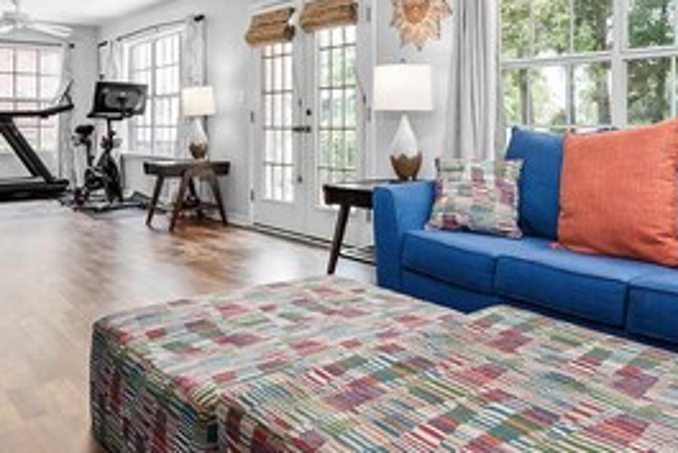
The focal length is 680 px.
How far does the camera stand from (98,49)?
399 inches

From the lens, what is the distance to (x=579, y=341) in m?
1.64

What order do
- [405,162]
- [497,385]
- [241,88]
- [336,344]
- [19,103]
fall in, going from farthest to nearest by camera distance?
[19,103], [241,88], [405,162], [336,344], [497,385]

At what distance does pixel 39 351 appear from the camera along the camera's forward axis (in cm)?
309

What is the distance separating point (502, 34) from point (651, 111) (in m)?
1.10

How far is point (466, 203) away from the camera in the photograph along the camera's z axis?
3034 mm

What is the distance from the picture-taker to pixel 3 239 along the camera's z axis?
603 centimetres

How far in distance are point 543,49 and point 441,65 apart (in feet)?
2.77

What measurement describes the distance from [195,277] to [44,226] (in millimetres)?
3026

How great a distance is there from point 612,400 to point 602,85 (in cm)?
243

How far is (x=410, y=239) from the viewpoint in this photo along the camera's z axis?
10.1 ft

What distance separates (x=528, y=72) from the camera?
373 cm

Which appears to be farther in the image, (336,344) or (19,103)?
(19,103)

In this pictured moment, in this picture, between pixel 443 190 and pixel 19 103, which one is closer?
pixel 443 190

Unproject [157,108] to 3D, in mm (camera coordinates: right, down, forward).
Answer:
(-2142, -1507, 8669)

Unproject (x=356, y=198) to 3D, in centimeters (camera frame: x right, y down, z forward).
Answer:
(13, -18, 385)

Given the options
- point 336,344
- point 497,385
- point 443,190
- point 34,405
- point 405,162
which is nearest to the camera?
point 497,385

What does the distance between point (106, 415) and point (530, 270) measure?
141cm

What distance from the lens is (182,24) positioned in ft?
25.3

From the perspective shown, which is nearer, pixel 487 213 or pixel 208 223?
pixel 487 213

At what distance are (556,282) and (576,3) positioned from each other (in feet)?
6.01

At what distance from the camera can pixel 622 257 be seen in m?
2.43

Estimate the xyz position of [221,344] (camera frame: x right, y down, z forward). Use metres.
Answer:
(-0.28, 0.28, 1.86)
